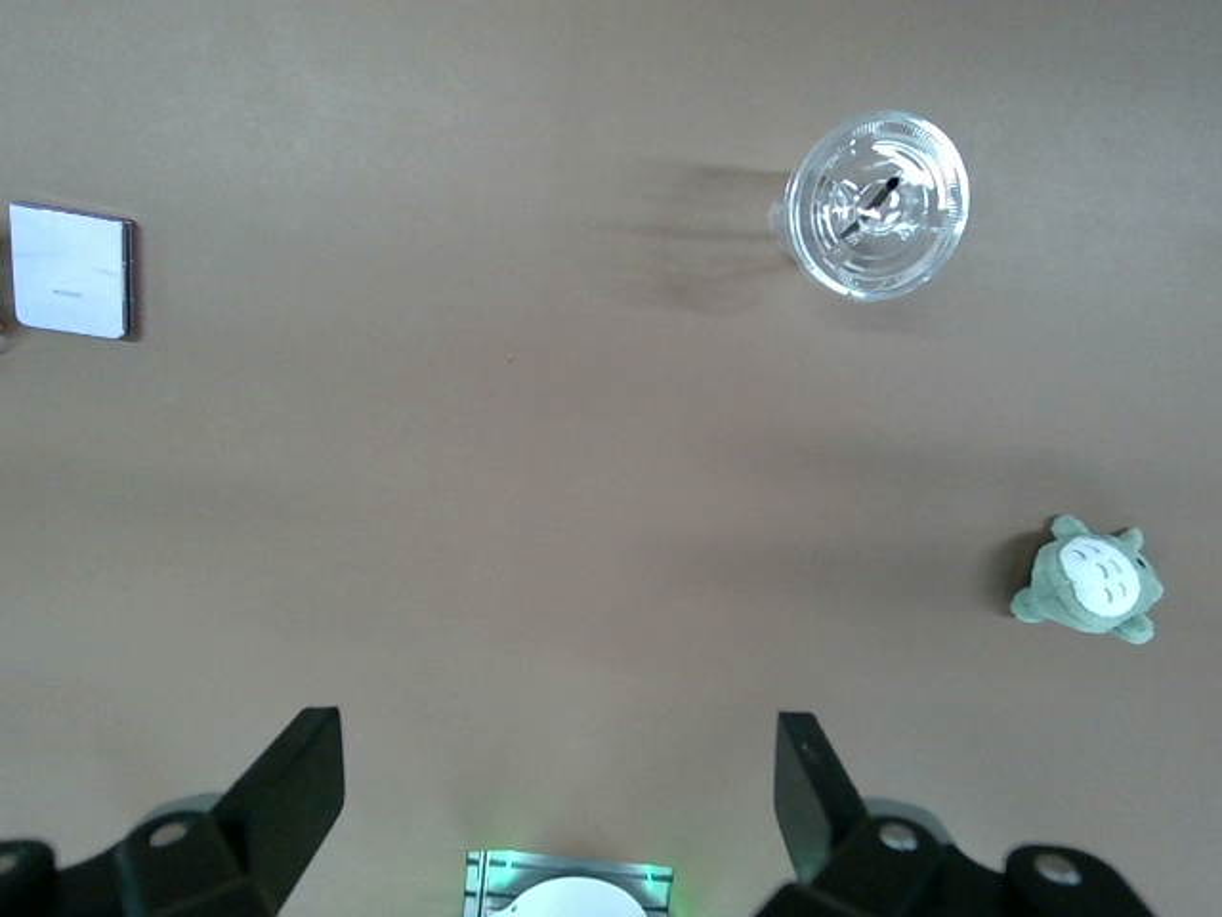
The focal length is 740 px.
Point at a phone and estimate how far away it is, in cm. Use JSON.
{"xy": [75, 270], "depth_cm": 51.8}
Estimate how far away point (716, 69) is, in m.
0.51
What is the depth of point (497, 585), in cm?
61.5
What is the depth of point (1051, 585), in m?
0.58
